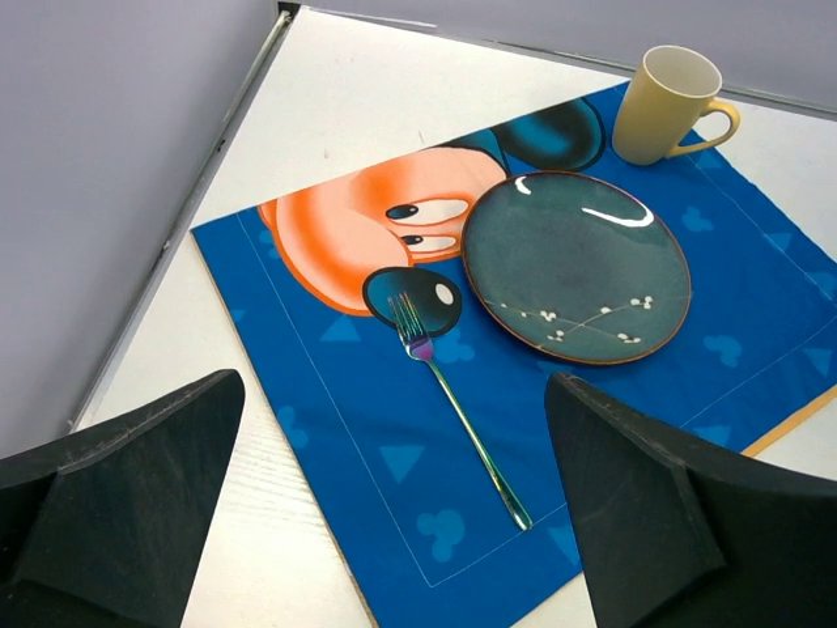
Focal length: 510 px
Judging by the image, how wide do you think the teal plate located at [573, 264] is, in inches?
8.3 inches
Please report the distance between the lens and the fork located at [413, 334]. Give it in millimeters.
439 millimeters
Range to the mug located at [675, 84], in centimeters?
52.5 centimeters
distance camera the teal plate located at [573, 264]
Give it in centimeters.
48.5 centimeters
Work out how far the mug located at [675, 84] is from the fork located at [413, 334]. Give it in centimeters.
38.4 centimeters
